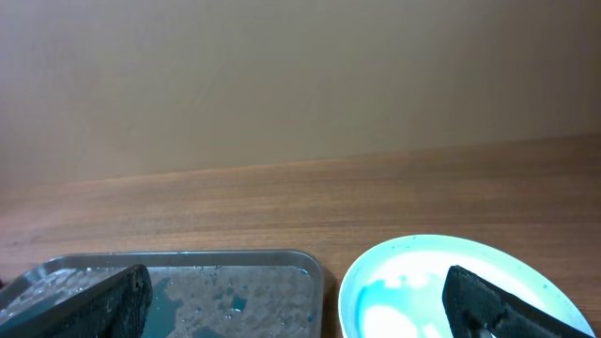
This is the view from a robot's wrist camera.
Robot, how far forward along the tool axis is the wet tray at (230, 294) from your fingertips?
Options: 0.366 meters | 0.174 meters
0.174 meters

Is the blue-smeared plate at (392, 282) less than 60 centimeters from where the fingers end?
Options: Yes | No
Yes

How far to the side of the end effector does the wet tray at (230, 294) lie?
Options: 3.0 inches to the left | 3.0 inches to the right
3.0 inches to the left

